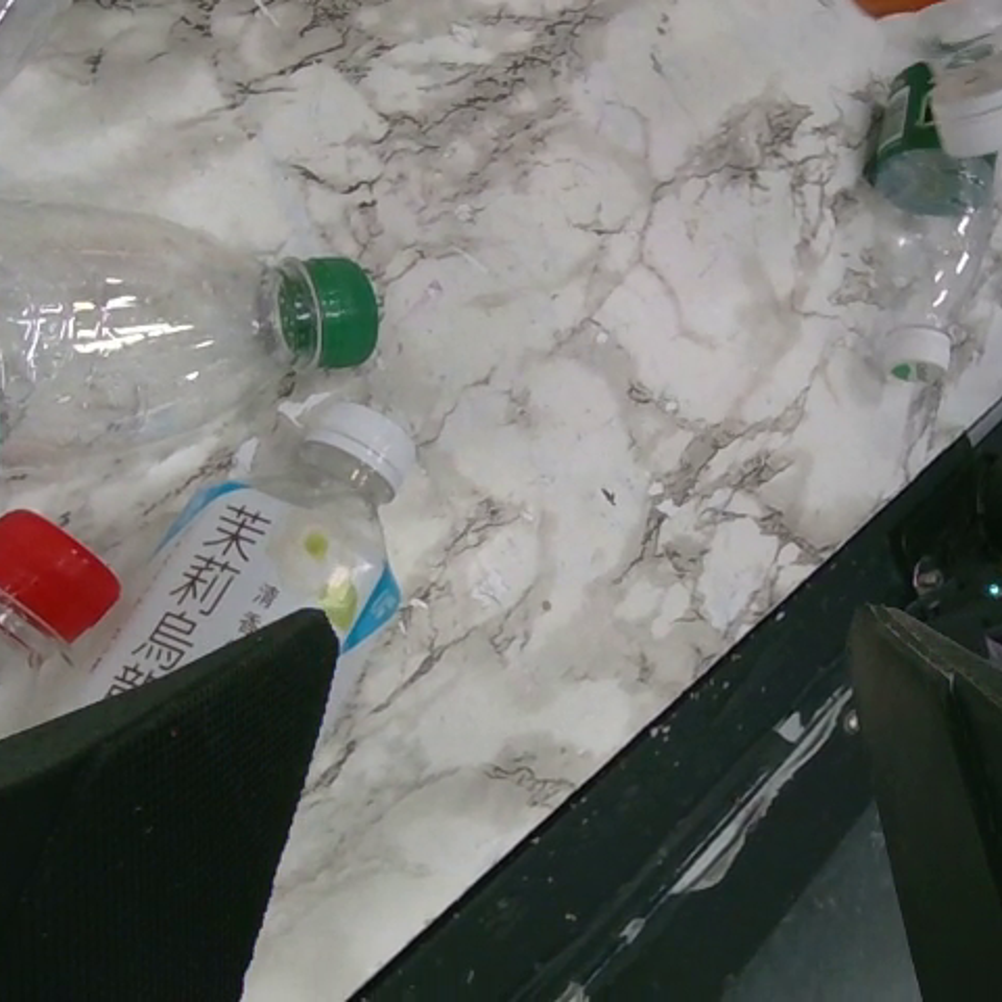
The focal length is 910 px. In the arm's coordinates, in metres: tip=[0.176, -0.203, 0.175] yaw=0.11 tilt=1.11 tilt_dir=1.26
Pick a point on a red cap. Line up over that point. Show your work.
Red cap: at (24, 554)
Where the gripper would land: (253, 607)
Error right in the image ~ -0.065 m
Error up in the image ~ 0.013 m
Image right, in the arm's axes = (cos(yaw), sin(yaw)) = (cos(0.11), sin(0.11)) = (0.994, 0.110)
Image up, in the arm's axes = (-sin(yaw), cos(yaw)) = (-0.110, 0.994)
Move = error right * image right + error up * image up = -0.065 * (0.994, 0.110) + 0.013 * (-0.110, 0.994) = (-0.066, 0.006) m
Goal = tip + move = (0.176, -0.203) + (-0.066, 0.006) = (0.110, -0.197) m
Distance to move = sqrt((-0.066)**2 + 0.006**2) = 0.066 m
Already lined up (within 0.02 m)? 0.066 >= 0.02, so no
